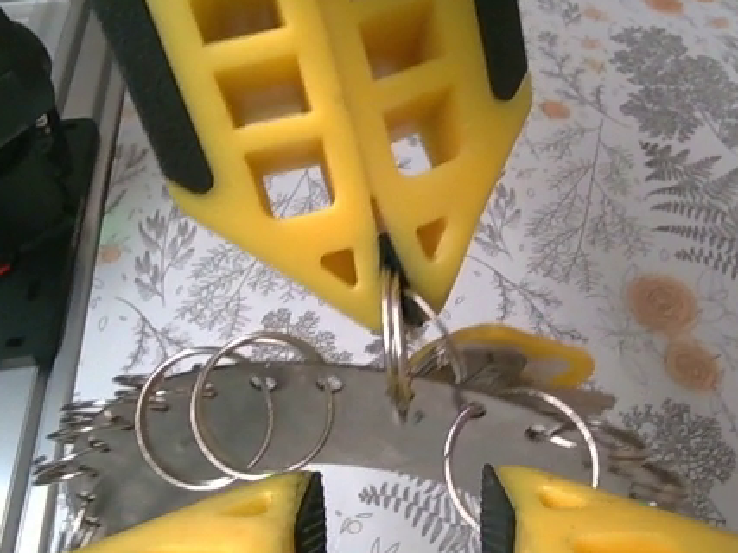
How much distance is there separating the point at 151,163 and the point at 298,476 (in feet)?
1.36

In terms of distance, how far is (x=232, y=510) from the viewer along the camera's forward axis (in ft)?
0.26

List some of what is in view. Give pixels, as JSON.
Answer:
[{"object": "keys", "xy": [356, 434]}]

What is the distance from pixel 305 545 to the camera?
80mm

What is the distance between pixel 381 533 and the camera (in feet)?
1.00

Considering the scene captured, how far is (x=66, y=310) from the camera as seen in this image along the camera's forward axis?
0.39 meters

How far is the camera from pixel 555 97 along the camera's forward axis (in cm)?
49.0

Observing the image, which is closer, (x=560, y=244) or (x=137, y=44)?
(x=137, y=44)

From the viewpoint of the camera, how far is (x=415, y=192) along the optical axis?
94 millimetres

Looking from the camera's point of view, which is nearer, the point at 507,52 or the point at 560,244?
the point at 507,52

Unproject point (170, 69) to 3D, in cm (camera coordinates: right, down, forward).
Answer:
(-2.4, -2.5, 8.2)

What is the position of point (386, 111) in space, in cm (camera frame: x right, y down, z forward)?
(0.2, -2.2, 8.9)

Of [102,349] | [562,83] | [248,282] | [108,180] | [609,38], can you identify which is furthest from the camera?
[609,38]

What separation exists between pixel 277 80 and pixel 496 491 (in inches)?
2.32

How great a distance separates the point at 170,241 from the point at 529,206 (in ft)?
0.74

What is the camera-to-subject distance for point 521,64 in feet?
0.30

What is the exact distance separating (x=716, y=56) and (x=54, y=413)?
52.6 centimetres

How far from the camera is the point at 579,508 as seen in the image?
2.97 inches
